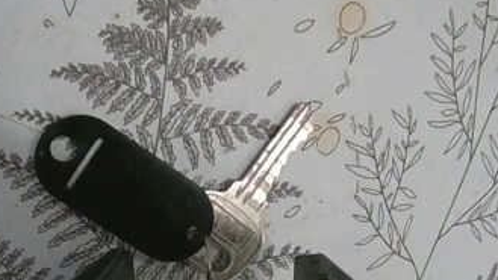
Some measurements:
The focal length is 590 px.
**Is the measured width of the dark key seen at (105,176) above 4 cm? Reply YES or NO.**
NO

**From the camera's view, to reach the plain silver key seen at (236,239), which way must the dark key seen at (105,176) travel horizontally?**
right

**For moving the plain silver key seen at (236,239) to the dark key seen at (105,176), state the direction in the image: up or down.**
up

